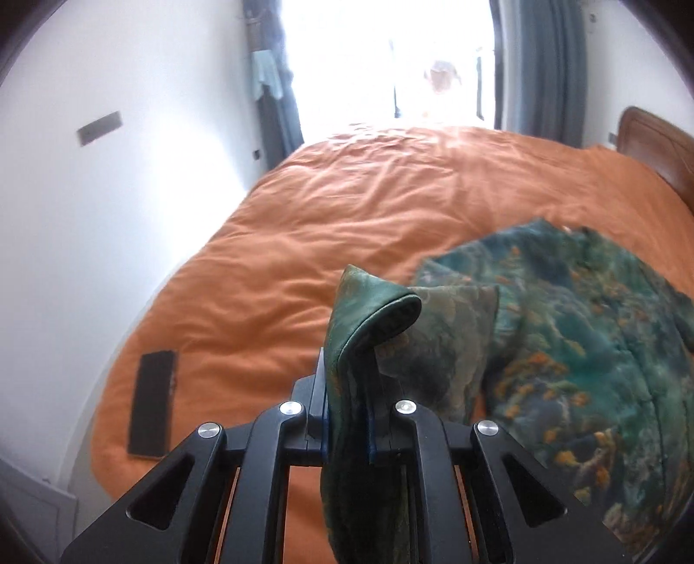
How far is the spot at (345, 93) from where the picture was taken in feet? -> 6.4ft from the camera.
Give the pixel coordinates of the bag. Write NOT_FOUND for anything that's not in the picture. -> NOT_FOUND
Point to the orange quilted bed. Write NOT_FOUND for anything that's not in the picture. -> (347, 208)
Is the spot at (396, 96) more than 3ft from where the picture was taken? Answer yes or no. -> yes
